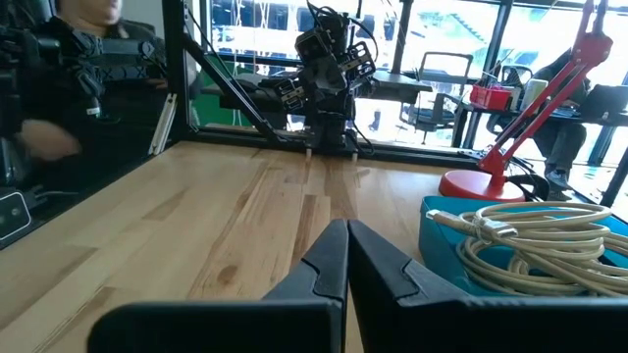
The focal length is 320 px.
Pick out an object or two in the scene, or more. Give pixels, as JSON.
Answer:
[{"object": "white cables", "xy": [529, 244]}]

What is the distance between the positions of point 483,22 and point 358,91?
11.549 feet

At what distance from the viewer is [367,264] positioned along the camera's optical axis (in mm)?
76

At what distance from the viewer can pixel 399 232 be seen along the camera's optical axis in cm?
46.5

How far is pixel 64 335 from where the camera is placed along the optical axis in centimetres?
26.2

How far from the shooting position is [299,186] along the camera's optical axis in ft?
1.90

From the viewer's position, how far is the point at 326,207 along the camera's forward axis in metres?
0.51

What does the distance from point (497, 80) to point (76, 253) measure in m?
3.11

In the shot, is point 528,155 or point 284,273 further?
point 528,155

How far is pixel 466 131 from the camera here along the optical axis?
3.25 m

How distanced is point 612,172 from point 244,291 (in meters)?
3.75

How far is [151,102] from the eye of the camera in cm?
82.3

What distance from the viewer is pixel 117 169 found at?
560 millimetres

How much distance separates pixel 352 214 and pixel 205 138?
17.35 inches

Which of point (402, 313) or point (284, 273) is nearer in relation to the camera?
point (402, 313)

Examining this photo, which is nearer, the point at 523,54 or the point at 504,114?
the point at 504,114

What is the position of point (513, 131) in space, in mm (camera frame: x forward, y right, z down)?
(561, 344, -79)

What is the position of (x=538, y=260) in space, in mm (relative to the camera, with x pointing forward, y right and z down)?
(320, 221, 85)
